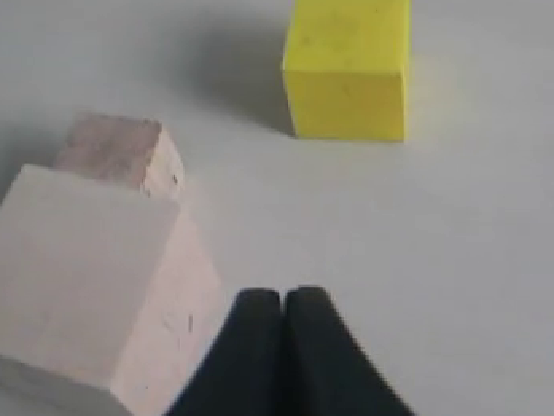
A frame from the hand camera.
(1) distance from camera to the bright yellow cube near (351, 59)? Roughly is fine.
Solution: 38 cm
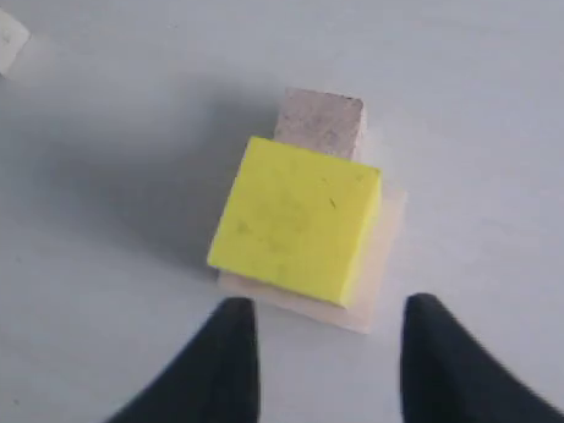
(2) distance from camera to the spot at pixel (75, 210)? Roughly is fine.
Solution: 43 cm
